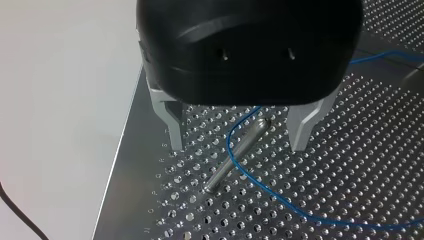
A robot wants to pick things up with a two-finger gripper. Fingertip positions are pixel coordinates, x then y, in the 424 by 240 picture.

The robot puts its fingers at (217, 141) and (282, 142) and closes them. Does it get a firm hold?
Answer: Yes

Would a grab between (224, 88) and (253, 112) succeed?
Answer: No

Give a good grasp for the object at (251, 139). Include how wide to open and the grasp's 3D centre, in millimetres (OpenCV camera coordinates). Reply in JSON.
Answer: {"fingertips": [[232, 129], [263, 155]], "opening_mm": 34, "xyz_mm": [27, 11, 255]}

